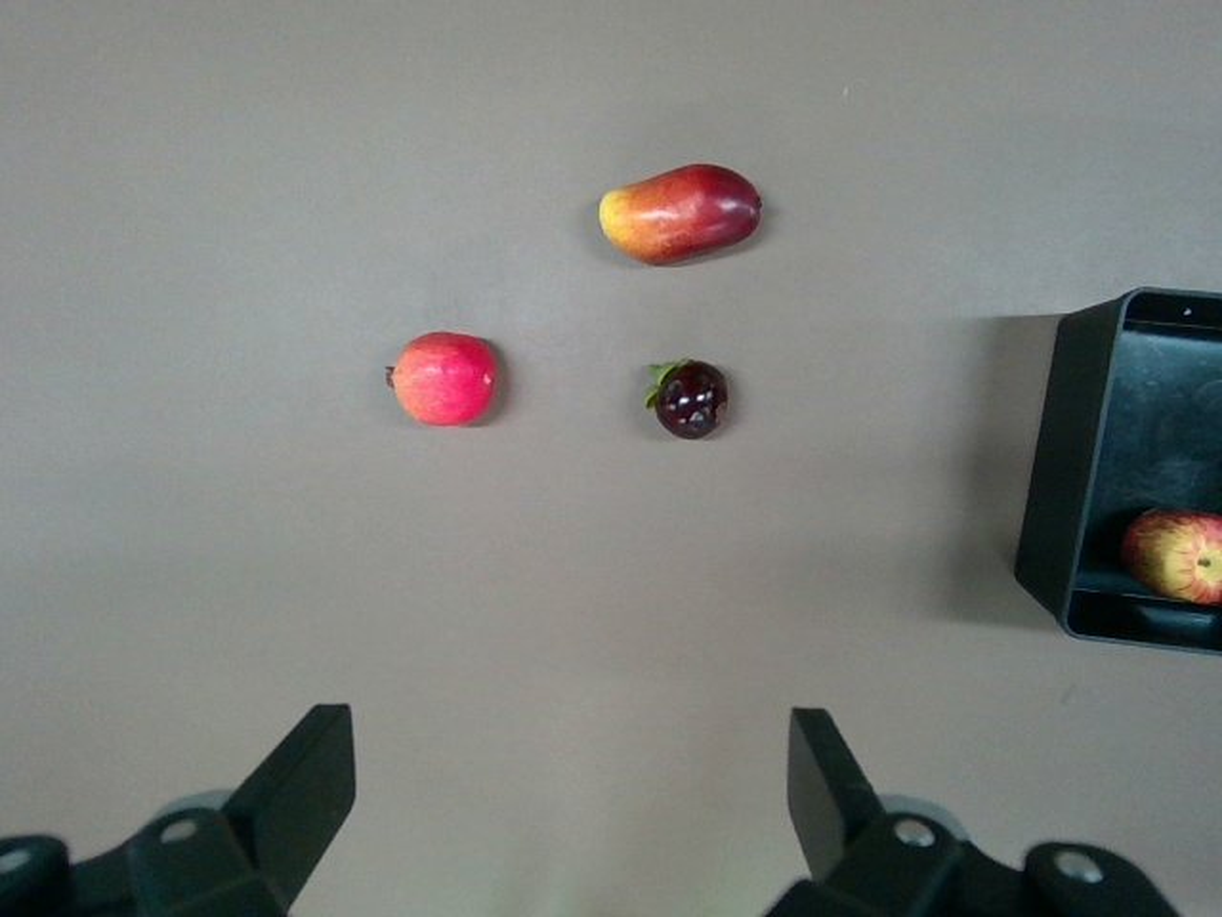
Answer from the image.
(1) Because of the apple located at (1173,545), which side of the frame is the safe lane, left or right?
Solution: left
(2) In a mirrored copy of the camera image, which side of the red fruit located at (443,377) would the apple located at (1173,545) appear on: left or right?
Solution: left
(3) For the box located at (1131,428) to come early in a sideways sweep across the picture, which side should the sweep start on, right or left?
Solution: right
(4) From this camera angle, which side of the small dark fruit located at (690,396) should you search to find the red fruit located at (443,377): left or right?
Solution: left
